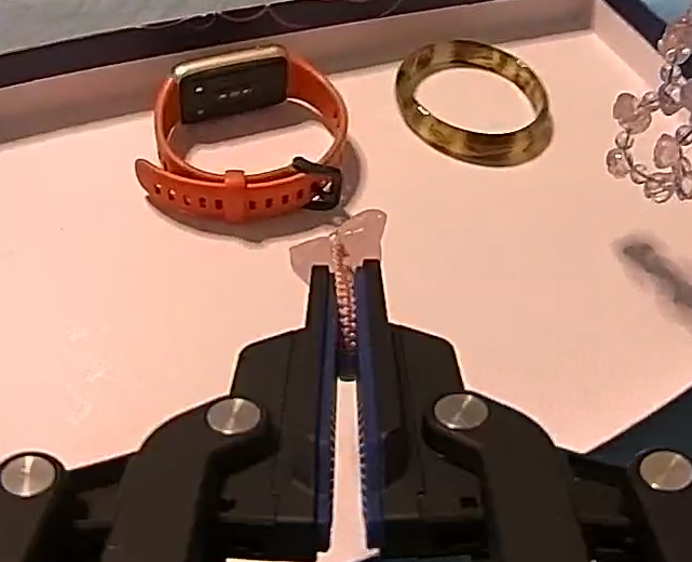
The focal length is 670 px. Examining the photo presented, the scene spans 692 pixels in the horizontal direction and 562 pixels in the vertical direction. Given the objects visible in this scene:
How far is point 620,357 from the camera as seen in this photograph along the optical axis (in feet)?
0.645

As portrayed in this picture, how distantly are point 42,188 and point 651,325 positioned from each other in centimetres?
20.7

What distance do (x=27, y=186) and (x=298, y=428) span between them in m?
0.163

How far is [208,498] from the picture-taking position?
7.4 cm

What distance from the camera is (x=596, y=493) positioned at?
0.078m

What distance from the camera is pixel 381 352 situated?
98 mm

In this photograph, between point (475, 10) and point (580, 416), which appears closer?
point (580, 416)

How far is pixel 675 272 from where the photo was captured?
21.6 cm

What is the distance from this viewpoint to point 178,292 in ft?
0.634

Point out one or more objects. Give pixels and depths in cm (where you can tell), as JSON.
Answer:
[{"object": "orange smartwatch", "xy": [247, 151], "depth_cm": 22.7}, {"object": "pale pink floor", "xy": [31, 324], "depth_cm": 18.0}, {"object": "pale flower charm", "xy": [350, 243], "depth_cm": 13.3}, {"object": "amber bangle", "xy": [474, 119]}, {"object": "clear bead bracelet", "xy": [674, 119]}]

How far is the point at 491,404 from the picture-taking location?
0.087 m

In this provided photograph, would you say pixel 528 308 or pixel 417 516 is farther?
pixel 528 308

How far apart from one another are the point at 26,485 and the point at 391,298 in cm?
14.1

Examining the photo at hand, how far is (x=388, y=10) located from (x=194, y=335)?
0.495ft

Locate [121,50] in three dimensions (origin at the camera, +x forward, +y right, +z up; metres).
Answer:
(0.216, -0.080, 0.079)

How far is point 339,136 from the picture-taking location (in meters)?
0.210

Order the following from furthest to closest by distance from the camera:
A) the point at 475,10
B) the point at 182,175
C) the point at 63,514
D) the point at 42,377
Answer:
the point at 475,10
the point at 182,175
the point at 42,377
the point at 63,514

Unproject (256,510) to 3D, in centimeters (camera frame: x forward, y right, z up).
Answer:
(7.6, -1.0, -2.8)
